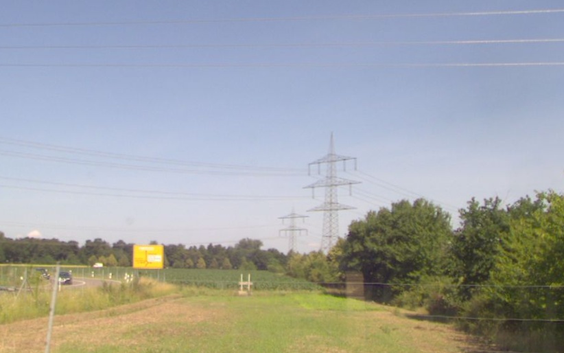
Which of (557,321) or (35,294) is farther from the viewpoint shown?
(35,294)

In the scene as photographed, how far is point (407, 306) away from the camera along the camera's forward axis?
5520 centimetres

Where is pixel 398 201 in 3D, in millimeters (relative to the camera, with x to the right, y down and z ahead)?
(11091, 2397, 67667)

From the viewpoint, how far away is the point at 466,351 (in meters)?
23.5

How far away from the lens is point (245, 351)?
20.2 meters

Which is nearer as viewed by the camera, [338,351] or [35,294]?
[338,351]

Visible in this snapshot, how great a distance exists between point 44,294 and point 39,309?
508 cm

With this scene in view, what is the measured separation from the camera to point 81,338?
22199mm

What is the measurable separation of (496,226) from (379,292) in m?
24.6

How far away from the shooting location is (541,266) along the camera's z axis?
20.9 meters

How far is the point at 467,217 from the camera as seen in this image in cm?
4137

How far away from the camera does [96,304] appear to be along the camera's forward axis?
4289cm

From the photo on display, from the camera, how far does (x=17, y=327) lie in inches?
1050

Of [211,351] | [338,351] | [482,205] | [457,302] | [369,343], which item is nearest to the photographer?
[211,351]

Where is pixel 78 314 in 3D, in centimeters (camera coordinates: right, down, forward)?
(-1096, 714, 3489)

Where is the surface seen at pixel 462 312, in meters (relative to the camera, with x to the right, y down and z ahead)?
(10.21, 7.55, 39.93)

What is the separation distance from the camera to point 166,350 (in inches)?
765

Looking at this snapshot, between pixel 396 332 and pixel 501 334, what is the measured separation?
4.29m

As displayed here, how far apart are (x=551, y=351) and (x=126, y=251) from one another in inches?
2399

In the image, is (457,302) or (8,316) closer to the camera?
(8,316)

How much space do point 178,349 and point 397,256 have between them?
42446 millimetres

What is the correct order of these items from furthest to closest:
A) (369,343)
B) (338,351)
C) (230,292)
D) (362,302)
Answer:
1. (230,292)
2. (362,302)
3. (369,343)
4. (338,351)

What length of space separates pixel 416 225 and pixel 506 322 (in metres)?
27.1
